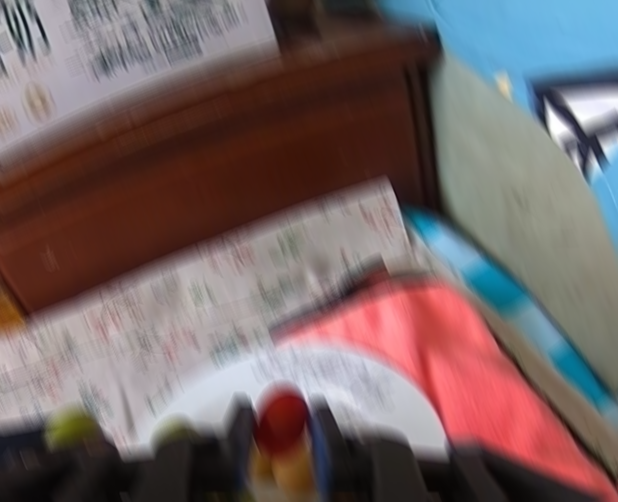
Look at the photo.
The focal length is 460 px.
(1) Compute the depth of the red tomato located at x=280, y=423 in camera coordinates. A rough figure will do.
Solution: 128 mm
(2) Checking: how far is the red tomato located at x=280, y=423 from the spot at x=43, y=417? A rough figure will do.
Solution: 306 mm
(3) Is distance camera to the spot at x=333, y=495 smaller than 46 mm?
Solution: No
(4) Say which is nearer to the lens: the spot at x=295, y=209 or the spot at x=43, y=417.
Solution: The spot at x=43, y=417
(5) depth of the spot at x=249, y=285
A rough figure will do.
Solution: 393 mm
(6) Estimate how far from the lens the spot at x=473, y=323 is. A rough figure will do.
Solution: 295 mm
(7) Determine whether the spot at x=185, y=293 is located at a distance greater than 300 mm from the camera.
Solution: Yes
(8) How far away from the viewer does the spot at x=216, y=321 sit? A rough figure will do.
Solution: 384 mm
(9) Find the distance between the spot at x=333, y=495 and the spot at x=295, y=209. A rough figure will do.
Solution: 353 mm
